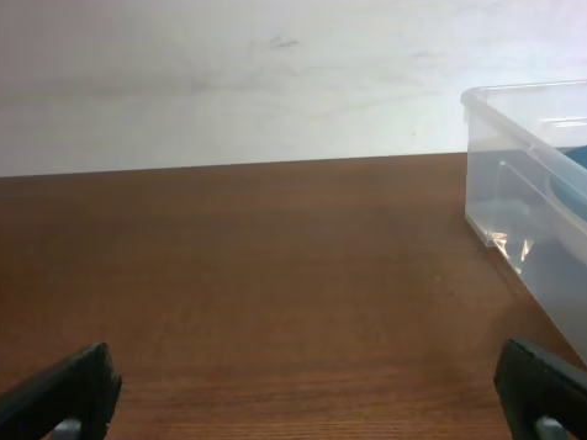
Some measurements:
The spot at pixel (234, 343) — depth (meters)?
0.319 m from the camera.
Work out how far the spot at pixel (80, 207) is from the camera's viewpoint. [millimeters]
It's 541 mm away.
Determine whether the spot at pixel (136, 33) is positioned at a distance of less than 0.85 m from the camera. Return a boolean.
True
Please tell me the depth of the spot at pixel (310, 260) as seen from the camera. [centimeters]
The depth is 40.2 cm.
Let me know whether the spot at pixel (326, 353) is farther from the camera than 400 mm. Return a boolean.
False
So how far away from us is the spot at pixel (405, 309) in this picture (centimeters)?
Looks like 33.4 cm.
